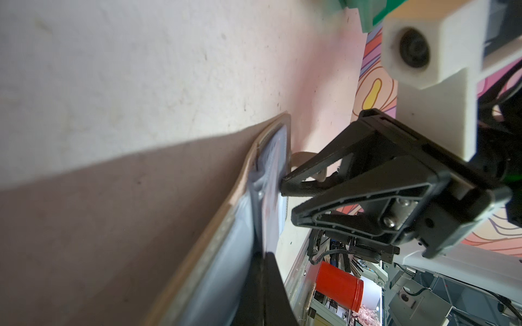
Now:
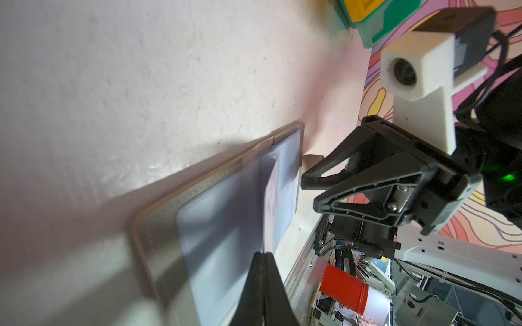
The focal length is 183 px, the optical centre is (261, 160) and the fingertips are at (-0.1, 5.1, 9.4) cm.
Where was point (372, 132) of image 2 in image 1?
[369, 130]
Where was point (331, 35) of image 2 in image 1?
[325, 14]
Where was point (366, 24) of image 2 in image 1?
[366, 2]
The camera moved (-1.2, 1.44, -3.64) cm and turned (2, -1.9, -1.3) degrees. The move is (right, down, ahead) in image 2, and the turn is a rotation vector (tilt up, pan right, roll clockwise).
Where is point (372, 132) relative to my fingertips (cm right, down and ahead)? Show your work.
In image 1: (369, 130)
Lens distortion: small
Corrected for the turn = (369, 130) rotated by (-2, 1.9, 1.3) degrees = (377, 139)
Parallax in y = 139 - 132 = 7 px, too small to triangulate
Estimated depth ≈ 16.9 cm
Right of the camera ≈ 10.2 cm
Down from the camera ≈ -2.4 cm
From the fingertips = (right, down, depth) - fingertips = (10.2, -2.4, 16.9) - (-0.1, 5.1, 9.4) = (10.3, -7.5, 7.5) cm
Between the fingers? no
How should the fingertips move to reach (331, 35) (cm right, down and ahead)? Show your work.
In image 1: (325, 14)
Lens distortion: small
Corrected for the turn = (325, 14) rotated by (-2, 1.9, 1.3) degrees = (333, 24)
Parallax in y = 24 - 35 = -11 px
Pixels from centre = 24 - 160 = -136 px
Depth = (focal length × move down - pixels from centre × move ahead) / parallax = (183 × 1.44 - (-136) × (-3.64)) / (-11) = (263.52 - 495.04) / (-11) = -231.52 / (-11) = 21.0 cm
Right of the camera ≈ 8.0 cm
Down from the camera ≈ -13.5 cm
From the fingertips = (right, down, depth) - fingertips = (8.0, -13.5, 21.0) - (-0.1, 5.1, 9.4) = (8.1, -18.6, 11.6) cm
Between the fingers? no
